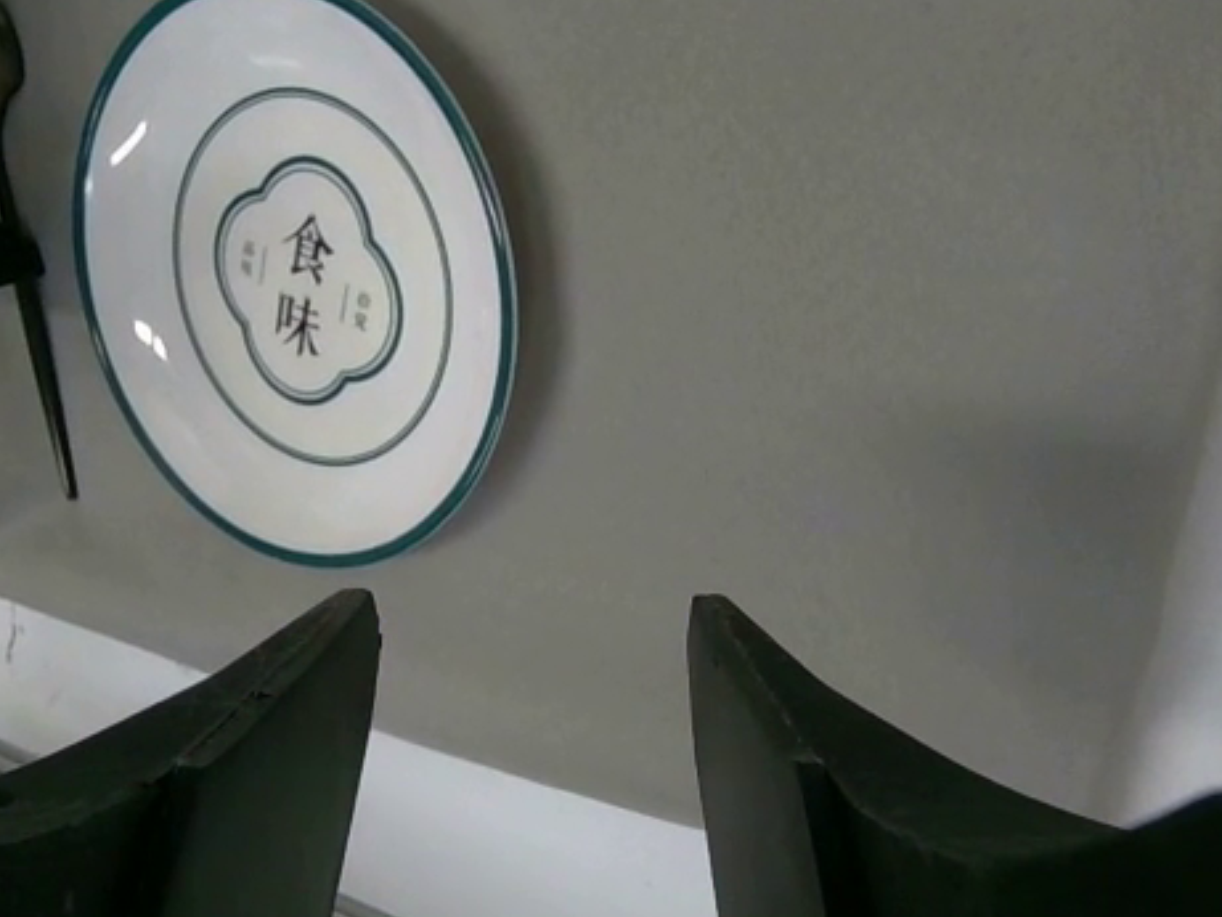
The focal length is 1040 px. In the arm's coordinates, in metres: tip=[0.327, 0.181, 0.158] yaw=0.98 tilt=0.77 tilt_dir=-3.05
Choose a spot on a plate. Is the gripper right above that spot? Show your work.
Plate: pixel (295, 263)
Where the gripper would land: (832, 426)
Gap right in the picture ≈ -0.174 m
Gap up in the picture ≈ 0.031 m
Picture right, in the arm's axes = (cos(yaw), sin(yaw)) = (cos(0.98), sin(0.98)) = (0.557, 0.830)
Picture up, in the arm's axes = (-sin(yaw), cos(yaw)) = (-0.830, 0.557)
Move = gap right × picture right + gap up × picture up = -0.174 × (0.557, 0.830) + 0.031 × (-0.830, 0.557) = (-0.123, -0.127) m
Goal = tip + move = (0.327, 0.181) + (-0.123, -0.127) = (0.204, 0.054) m
Length of the move = √((-0.123)² + (-0.127)²) = 0.177 m
Lined up (within 0.02 m)? 0.177 ≥ 0.02, so no
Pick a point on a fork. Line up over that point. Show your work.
Fork: pixel (1, 67)
Where the gripper would land: (832, 426)
Gap right in the picture ≈ -0.311 m
Gap up in the picture ≈ 0.096 m
Picture right, in the arm's axes = (cos(yaw), sin(yaw)) = (cos(0.98), sin(0.98)) = (0.557, 0.830)
Picture up, in the arm's axes = (-sin(yaw), cos(yaw)) = (-0.830, 0.557)
Move = gap right × picture right + gap up × picture up = -0.311 × (0.557, 0.830) + 0.096 × (-0.830, 0.557) = (-0.253, -0.205) m
Goal = tip + move = (0.327, 0.181) + (-0.253, -0.205) = (0.074, -0.024) m
Length of the move = √((-0.253)² + (-0.205)²) = 0.326 m
Lined up already (within 0.02 m)? 0.326 ≥ 0.02, so no
